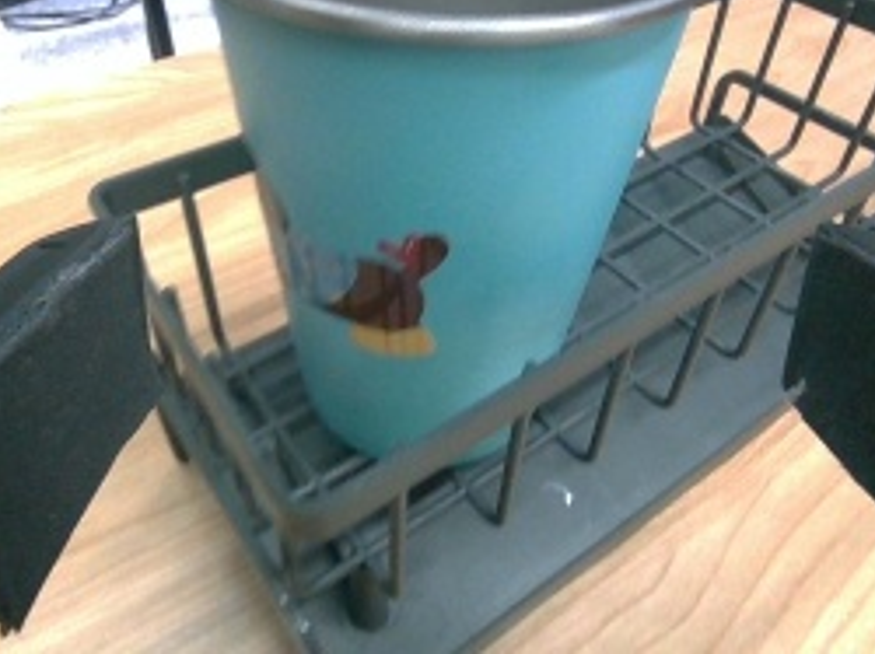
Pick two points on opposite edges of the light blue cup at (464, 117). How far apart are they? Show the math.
Actual span: about 6.6 cm
Opposite edges: (261, 175), (669, 60)
Span in the image = sqrt((669 - 261)^2 + (175 - 60)^2) = 424 px
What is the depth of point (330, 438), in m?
0.18
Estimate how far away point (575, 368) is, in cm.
12.9
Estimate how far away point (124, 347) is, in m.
0.09
